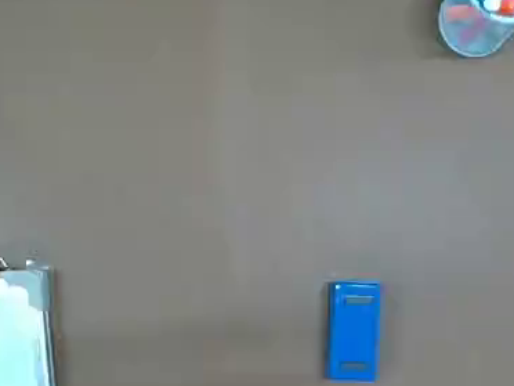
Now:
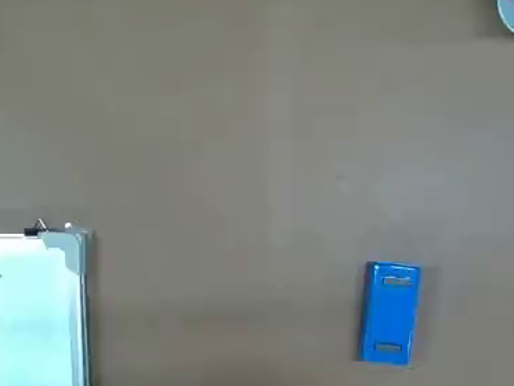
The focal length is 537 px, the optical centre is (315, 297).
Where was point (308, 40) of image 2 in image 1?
[258, 69]
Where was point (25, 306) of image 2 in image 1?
out of view
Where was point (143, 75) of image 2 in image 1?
[96, 110]
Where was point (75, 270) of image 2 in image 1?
[38, 306]
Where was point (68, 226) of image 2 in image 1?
[29, 263]
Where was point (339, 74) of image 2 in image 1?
[290, 100]
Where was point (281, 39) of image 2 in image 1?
[231, 69]
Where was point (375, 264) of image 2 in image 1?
[335, 284]
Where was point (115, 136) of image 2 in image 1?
[72, 171]
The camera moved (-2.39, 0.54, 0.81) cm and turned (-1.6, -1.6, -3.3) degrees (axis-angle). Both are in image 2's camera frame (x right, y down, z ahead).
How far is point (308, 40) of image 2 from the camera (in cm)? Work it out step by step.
Match in image 1: (258, 69)
Lens distortion: small
With the camera's turn undone = (258, 69) rotated by (1.6, 1.6, 3.3) degrees = (286, 49)
Shift in x = 286 - 308 = -22 px
Pixels from centre = 286 - 315 = -29 px
Depth = (focal length × move right - pixels from centre × move ahead) / shift = (537 × (-2.39) - (-29) × 0.81) / (-22) = (-1283.43 - (-23.49)) / (-22) = -1259.94 / (-22) = 57.3 cm
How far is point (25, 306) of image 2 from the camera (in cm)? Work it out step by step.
Match in image 1: out of view, so can't triangulate
Estimated depth ≈ 59.9 cm
